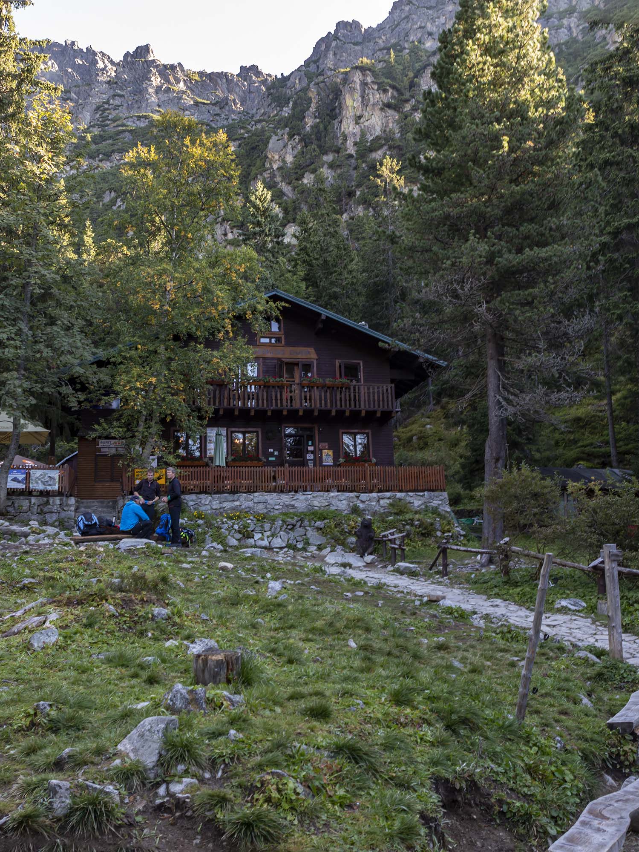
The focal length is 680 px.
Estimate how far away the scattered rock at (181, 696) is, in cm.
578.1
